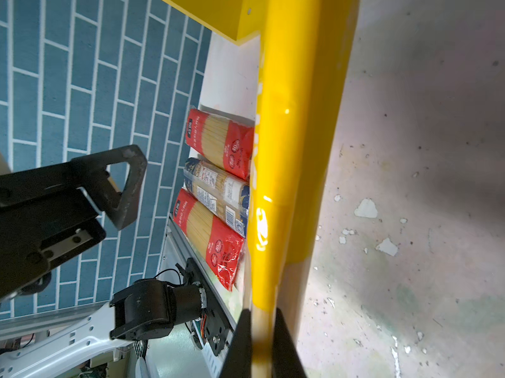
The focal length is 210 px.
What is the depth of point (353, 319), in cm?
20.6
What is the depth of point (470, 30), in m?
0.155
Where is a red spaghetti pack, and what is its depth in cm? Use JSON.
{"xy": [203, 122], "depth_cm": 44.4}
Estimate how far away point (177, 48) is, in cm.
53.6
